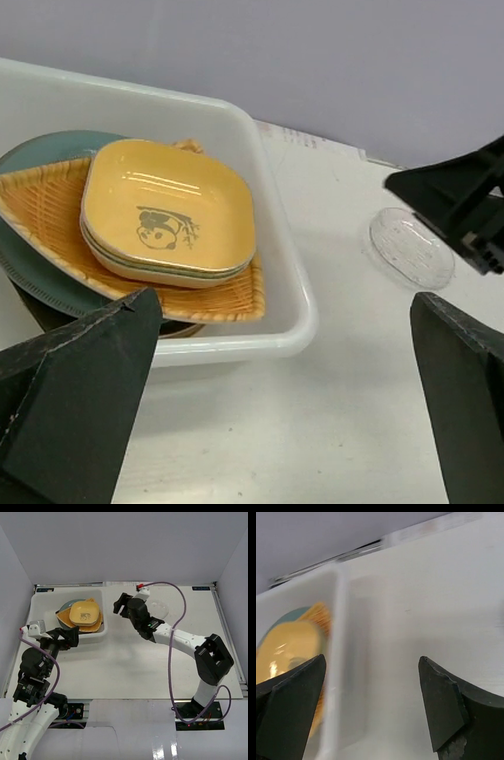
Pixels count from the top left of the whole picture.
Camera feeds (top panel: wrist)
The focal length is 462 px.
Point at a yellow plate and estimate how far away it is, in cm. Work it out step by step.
Position in the image: (168, 208)
Opposite edges: (85, 192), (253, 220)
Size in the image = √((253 - 85)² + (220 - 192)²) = 170 px
True size ≈ 14.3 cm
Depth = focal length · true size / size in the image = 462 · 14.3 / 170 = 38.9 cm
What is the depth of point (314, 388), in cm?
49.1
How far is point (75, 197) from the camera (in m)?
0.384
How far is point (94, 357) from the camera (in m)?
0.106
